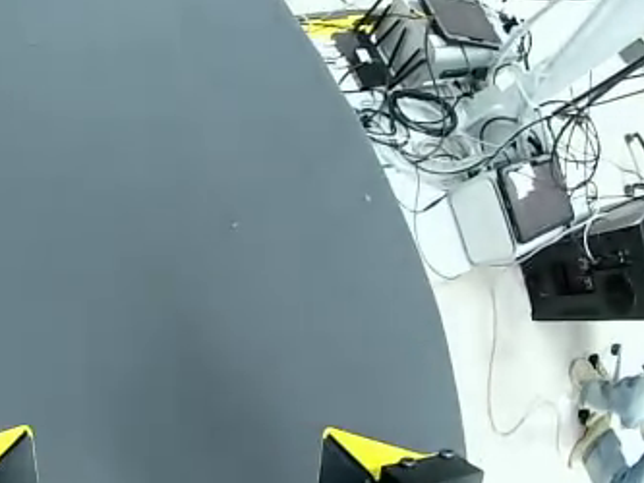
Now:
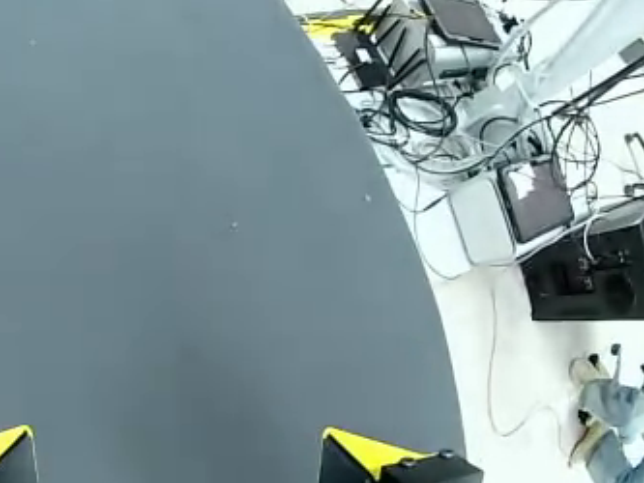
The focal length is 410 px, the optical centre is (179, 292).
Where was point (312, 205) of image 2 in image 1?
[312, 206]
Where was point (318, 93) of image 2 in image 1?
[319, 95]
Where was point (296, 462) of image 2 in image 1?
[296, 463]
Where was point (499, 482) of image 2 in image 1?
[499, 481]
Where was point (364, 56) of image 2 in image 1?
[364, 57]
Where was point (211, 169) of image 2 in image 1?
[212, 169]
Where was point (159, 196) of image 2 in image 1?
[159, 196]
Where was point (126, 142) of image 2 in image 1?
[127, 142]
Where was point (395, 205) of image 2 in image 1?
[395, 205]
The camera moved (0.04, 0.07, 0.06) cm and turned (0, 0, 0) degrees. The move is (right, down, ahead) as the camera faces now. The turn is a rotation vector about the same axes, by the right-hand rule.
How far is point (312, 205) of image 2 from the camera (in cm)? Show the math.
Same point in image 1: (312, 206)
Lens distortion: too large to triangulate
Depth by eye ≈ 32.8 cm
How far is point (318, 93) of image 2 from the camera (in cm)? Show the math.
Same point in image 1: (319, 95)
Lens distortion: too large to triangulate
Depth by eye ≈ 33.2 cm
